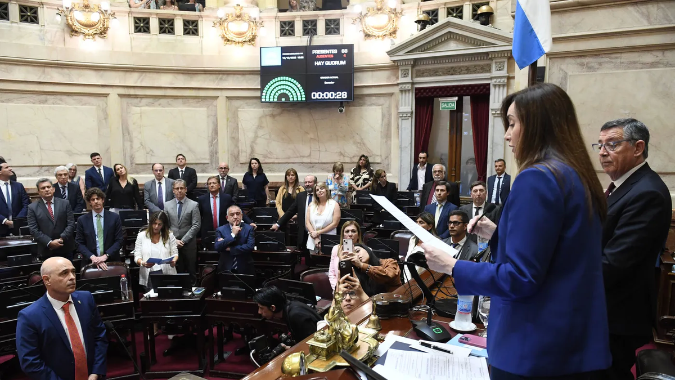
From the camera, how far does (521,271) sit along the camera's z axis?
3.72 feet

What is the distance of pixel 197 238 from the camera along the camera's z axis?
272 inches

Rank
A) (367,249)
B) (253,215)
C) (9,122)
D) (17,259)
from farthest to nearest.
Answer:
1. (9,122)
2. (253,215)
3. (17,259)
4. (367,249)

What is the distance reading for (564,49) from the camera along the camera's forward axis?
18.8 feet

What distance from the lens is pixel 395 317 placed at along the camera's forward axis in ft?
6.93

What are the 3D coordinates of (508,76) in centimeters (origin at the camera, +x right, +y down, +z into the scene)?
(362, -240, 900)

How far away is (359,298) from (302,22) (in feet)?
30.0

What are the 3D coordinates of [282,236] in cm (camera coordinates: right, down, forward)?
(-76, 63, 584)

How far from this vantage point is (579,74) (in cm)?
575

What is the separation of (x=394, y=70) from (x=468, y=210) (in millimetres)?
5580

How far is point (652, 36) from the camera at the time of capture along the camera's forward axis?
17.8 ft

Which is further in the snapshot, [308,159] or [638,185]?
[308,159]

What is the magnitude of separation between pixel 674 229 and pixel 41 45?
12.0m

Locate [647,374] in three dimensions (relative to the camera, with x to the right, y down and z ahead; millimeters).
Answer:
(1107, 657, 1521)

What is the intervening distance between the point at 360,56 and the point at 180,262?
272 inches

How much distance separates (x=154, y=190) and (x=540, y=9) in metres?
6.70

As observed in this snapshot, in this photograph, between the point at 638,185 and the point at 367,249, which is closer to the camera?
the point at 638,185

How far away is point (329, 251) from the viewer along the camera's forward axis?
18.1 ft

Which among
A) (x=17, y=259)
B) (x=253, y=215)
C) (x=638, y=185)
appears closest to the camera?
(x=638, y=185)

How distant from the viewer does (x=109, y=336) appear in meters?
4.67

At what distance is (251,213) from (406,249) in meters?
3.12

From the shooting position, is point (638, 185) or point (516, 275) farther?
point (638, 185)

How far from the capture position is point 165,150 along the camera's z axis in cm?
1066
